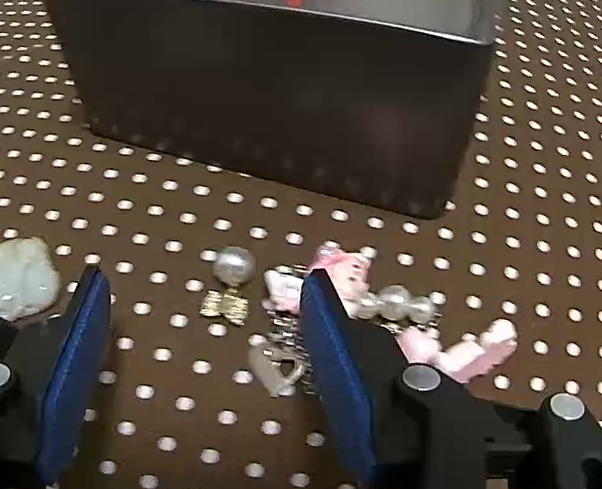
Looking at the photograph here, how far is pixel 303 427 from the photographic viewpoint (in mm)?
128

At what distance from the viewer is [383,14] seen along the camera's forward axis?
205mm

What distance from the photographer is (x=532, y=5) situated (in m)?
0.248

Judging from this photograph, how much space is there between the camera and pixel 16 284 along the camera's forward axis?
13.9cm

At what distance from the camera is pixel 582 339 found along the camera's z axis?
0.141 meters

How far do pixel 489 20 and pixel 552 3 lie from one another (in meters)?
0.179

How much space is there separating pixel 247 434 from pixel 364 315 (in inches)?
1.78

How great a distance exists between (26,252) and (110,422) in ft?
0.204

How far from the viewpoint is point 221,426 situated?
128 millimetres

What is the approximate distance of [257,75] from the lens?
138mm

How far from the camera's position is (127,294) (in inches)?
5.84

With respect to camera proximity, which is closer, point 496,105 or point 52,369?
point 52,369

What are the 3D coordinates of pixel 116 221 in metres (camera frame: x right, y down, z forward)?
(-0.061, -0.007, 0.163)

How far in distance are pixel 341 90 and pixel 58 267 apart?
0.341 ft

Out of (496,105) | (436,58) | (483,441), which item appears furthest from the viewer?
(496,105)

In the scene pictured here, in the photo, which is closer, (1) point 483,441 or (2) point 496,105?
(1) point 483,441

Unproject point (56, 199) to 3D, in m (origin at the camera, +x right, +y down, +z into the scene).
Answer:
(-0.087, -0.014, 0.167)

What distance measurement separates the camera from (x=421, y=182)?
152 millimetres

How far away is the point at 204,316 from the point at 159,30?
8.4 centimetres

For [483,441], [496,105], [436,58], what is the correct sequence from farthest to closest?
[496,105]
[436,58]
[483,441]

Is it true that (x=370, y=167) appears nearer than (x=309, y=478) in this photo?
No

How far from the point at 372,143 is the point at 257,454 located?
91 mm

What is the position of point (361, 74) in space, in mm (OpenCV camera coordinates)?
(17, -43, 127)
